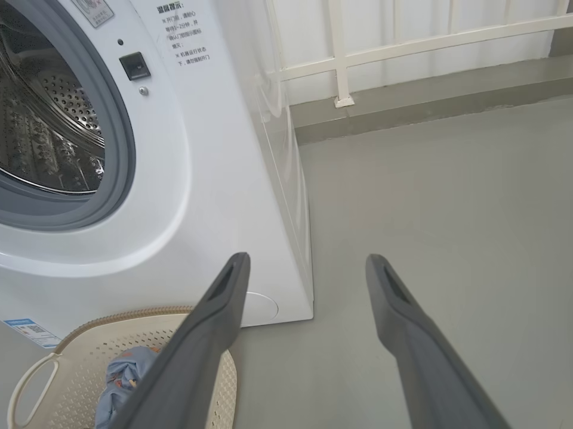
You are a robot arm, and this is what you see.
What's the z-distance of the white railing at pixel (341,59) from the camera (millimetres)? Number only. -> 945
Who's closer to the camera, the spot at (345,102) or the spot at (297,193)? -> spot at (297,193)
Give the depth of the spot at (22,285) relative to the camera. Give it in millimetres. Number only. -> 456
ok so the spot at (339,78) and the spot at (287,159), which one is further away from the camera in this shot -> spot at (339,78)
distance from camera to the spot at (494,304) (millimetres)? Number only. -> 461
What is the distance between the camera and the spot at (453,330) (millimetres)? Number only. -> 446
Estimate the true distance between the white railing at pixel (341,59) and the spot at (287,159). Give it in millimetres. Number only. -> 642
